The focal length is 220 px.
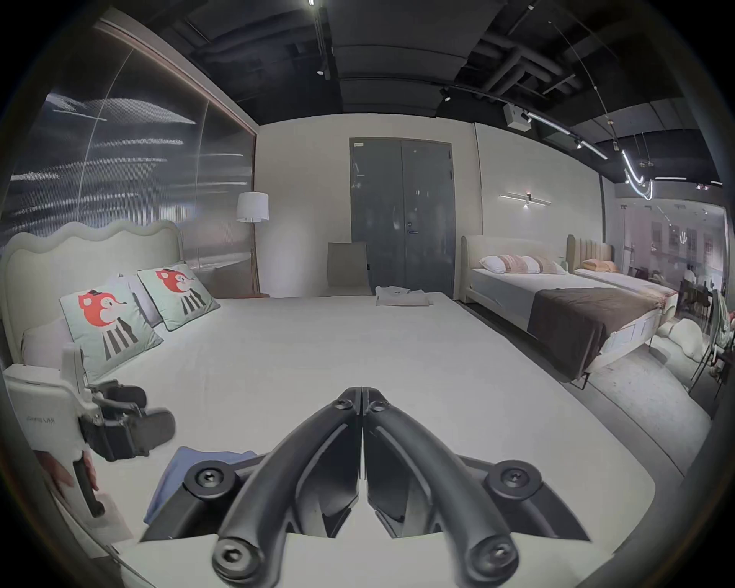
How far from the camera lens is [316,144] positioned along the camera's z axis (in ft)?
8.160

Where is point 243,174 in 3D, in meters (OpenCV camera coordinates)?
(-1.651, -1.602, 2.300)

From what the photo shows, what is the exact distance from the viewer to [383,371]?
56.4 cm

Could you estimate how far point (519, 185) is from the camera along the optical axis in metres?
2.633

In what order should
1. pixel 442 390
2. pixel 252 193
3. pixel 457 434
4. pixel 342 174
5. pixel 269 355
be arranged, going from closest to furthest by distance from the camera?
1. pixel 457 434
2. pixel 442 390
3. pixel 269 355
4. pixel 252 193
5. pixel 342 174

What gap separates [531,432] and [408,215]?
111.67 inches

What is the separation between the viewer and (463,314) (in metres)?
0.974

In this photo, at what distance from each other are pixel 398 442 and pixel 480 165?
11.841ft

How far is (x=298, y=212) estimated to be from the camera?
8.826 ft

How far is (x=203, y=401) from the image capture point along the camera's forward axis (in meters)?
0.393

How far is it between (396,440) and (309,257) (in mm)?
2922

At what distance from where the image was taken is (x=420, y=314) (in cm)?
99.6

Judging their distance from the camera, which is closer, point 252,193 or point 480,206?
point 252,193

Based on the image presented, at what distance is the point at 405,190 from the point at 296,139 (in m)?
1.710

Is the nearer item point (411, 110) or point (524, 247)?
point (411, 110)

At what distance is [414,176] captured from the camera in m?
2.649

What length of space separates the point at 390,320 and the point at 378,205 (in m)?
2.219

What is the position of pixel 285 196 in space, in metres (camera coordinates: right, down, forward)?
(-1.117, -1.337, 2.634)

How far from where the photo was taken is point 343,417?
0.081 metres

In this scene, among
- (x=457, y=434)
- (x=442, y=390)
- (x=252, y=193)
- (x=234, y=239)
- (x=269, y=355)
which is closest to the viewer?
(x=457, y=434)

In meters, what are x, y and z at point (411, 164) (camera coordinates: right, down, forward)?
(0.605, -1.792, 2.608)

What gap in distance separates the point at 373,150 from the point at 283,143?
4.232 ft

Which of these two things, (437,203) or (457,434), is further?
(437,203)
